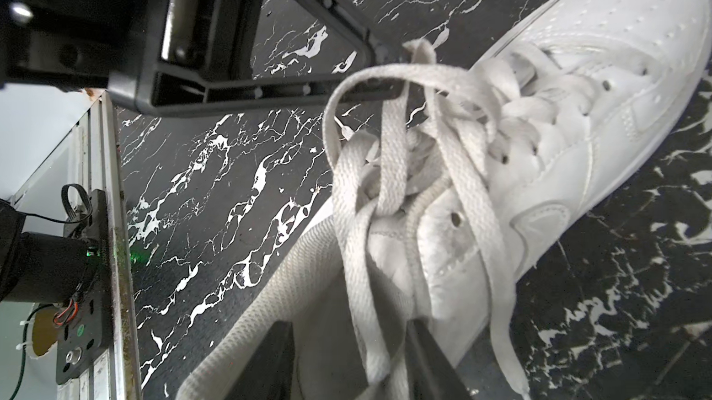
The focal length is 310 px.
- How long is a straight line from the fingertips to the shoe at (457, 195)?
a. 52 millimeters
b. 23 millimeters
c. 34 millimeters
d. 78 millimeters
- a. 52 millimeters
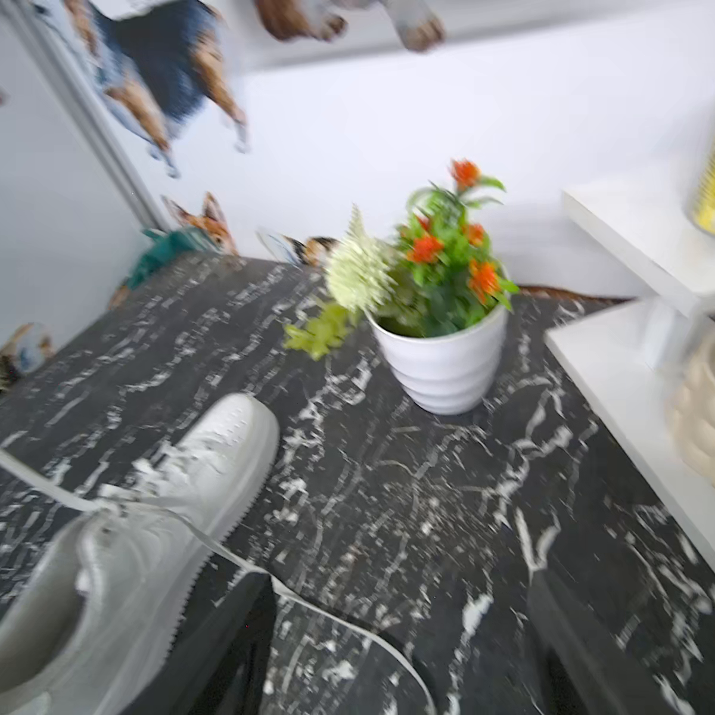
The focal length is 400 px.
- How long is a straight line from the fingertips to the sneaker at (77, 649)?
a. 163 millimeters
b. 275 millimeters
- b. 275 millimeters
